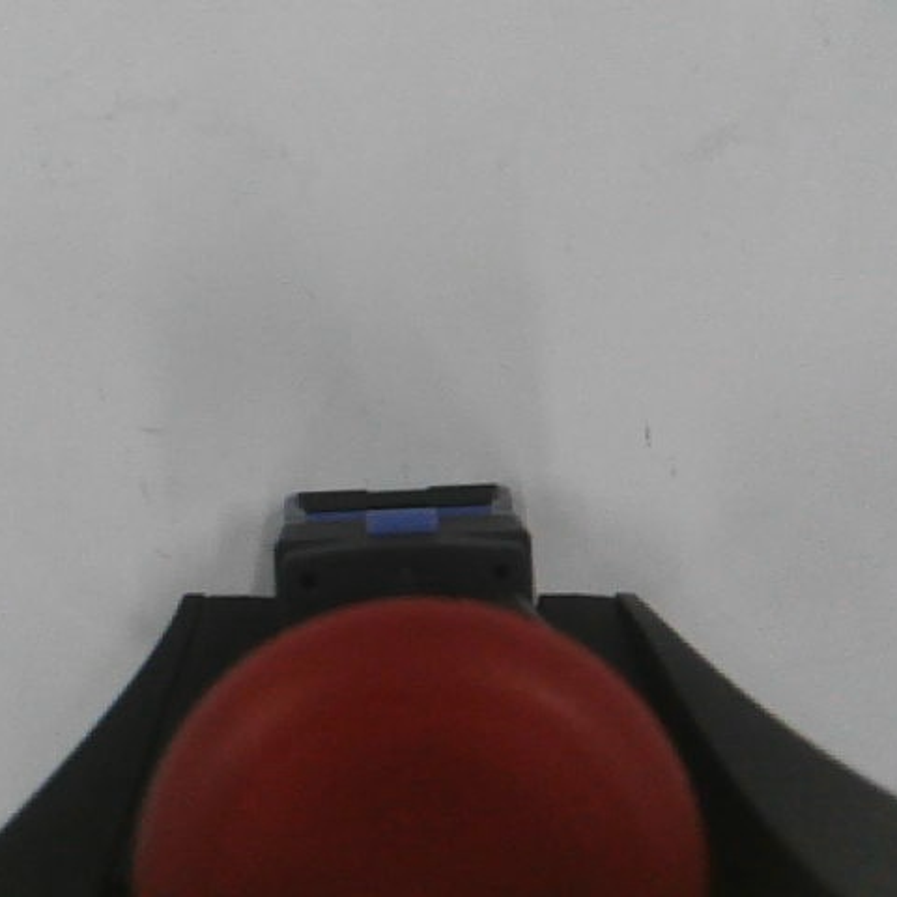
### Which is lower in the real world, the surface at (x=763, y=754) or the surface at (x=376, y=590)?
the surface at (x=376, y=590)

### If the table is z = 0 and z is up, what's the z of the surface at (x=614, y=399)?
0.0 inches

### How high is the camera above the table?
5.5 inches

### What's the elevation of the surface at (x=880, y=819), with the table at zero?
2.9 inches

